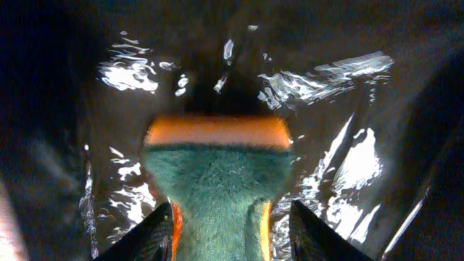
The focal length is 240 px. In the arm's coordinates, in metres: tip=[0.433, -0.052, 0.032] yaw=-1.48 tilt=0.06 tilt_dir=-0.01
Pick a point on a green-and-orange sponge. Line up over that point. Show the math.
Green-and-orange sponge: pixel (218, 174)
Where the gripper would land: (230, 214)
Offset right in the image ≈ -0.004 m
Offset up in the image ≈ 0.018 m
Image right, in the arm's axes = (cos(yaw), sin(yaw)) = (cos(-1.48), sin(-1.48)) = (0.091, -0.996)
Image up, in the arm's axes = (-sin(yaw), cos(yaw)) = (0.996, 0.091)
Move = offset right · image right + offset up · image up = -0.004 · (0.091, -0.996) + 0.018 · (0.996, 0.091) = (0.018, 0.006) m
New position = tip + move = (0.433, -0.052) + (0.018, 0.006) = (0.451, -0.046) m
Length of the move = √(0.018² + 0.006²) = 0.019 m
Lined up before moving (within 0.02 m)? 0.019 < 0.02, so yes
